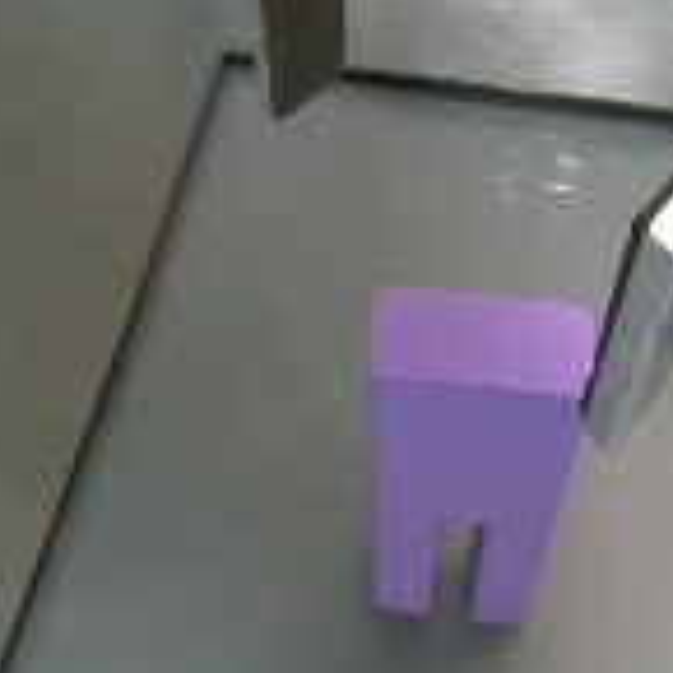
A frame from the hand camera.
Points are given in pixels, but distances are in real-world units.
distance from the spot at (550,127) to the spot at (146,563) is roughly 24.4 centimeters
Along the camera's viewing axis, the spot at (550,127) is 35.9 centimeters out.
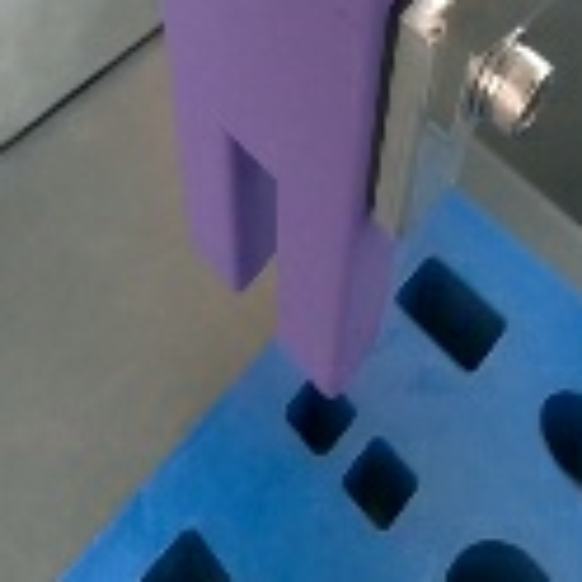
distance from the spot at (119,7) to the spot at (279,415) is roughly 27.0 centimeters
Along the camera's viewing axis, the spot at (528,260) is 33.6 centimeters out.
